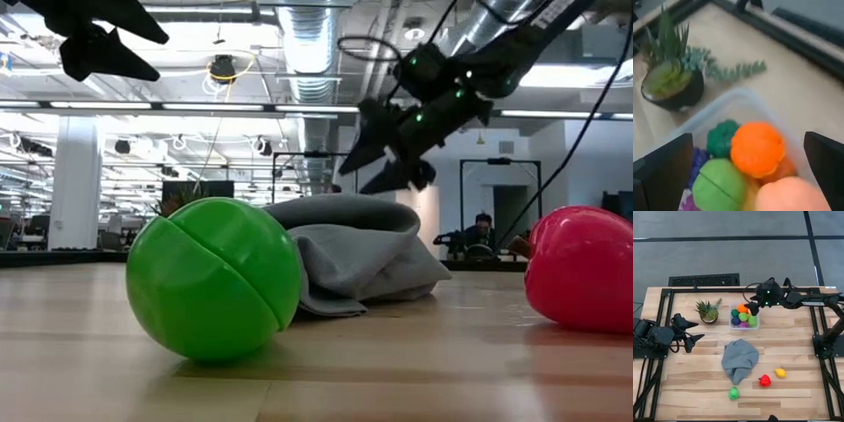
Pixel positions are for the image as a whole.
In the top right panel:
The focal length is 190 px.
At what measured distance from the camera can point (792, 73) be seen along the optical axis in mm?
296

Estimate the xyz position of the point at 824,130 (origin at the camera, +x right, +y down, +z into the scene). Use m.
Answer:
(0.105, 0.030, 0.235)

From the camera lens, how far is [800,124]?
249mm

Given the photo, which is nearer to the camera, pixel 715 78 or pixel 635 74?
pixel 715 78

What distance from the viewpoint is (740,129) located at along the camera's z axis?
192 millimetres

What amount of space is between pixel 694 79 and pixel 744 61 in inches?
4.20

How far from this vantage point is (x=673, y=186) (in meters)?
0.078

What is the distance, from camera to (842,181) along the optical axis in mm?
76

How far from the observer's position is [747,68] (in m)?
0.316

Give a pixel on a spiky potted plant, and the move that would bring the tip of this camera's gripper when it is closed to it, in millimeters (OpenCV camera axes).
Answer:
[669, 79], offset (-103, -56, 153)

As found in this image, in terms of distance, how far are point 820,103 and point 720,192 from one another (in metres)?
0.174

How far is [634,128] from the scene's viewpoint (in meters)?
0.339

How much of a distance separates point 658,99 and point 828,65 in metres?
0.245

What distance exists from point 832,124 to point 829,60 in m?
0.094

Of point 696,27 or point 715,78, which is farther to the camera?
point 696,27

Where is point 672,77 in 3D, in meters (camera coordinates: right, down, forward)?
(-0.093, -0.039, 0.264)

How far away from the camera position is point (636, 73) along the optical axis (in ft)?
1.423

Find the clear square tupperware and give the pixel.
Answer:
(736, 158)

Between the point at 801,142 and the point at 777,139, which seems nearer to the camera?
the point at 777,139
